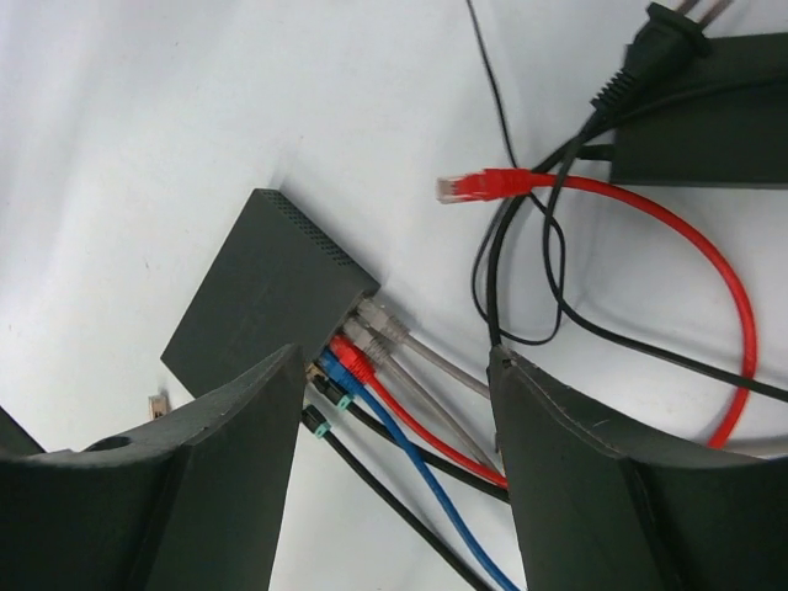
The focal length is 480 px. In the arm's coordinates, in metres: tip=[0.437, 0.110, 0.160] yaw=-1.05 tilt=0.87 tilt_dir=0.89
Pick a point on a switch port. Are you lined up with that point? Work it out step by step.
Switch port: at (349, 323)
Where the gripper would land if lowered straight down: (488, 308)
Offset right in the picture ≈ -0.088 m
Offset up in the picture ≈ -0.013 m
Picture right, in the arm's axes = (cos(yaw), sin(yaw)) = (cos(-1.05), sin(-1.05)) = (0.498, -0.867)
Picture up, in the arm's axes = (-sin(yaw), cos(yaw)) = (0.867, 0.498)
Move = offset right · picture right + offset up · picture up = -0.088 · (0.498, -0.867) + (-0.013) · (0.867, 0.498) = (-0.055, 0.070) m
Goal = tip + move = (0.437, 0.110) + (-0.055, 0.070) = (0.382, 0.180) m
Length of the move = √((-0.055)² + 0.070²) = 0.089 m
Lined up (within 0.02 m)? 0.089 ≥ 0.02, so no
